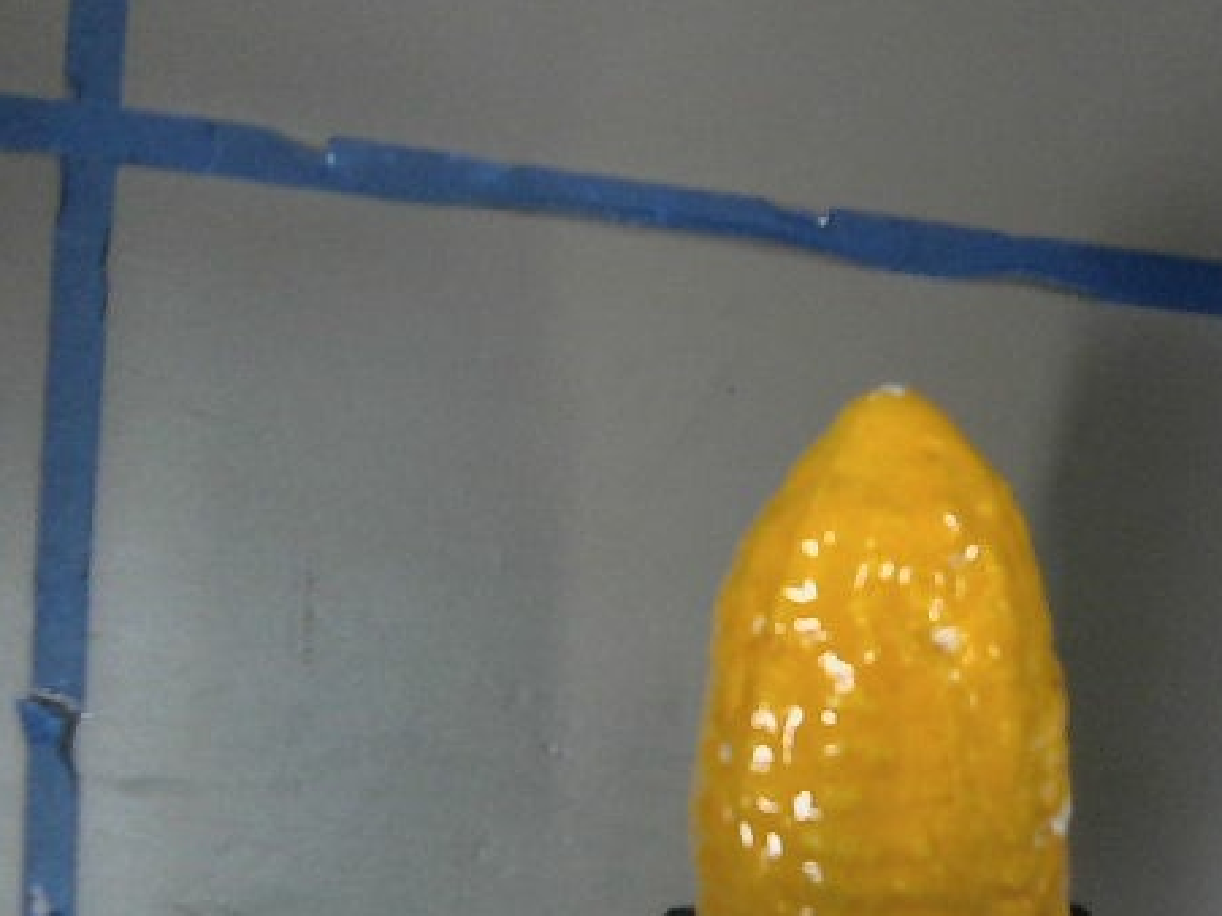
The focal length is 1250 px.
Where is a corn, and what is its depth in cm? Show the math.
Location: (879, 800)
Edges: (694, 784), (1066, 784)
Apparent size = 1066 - 694 = 372 px
True size ≈ 4.2 cm
Depth = focal length · true size / apparent size = 1250 · 4.2 / 372 = 14.1 cm
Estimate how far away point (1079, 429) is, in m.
0.23
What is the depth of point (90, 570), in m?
0.23
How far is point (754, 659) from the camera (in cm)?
13.9
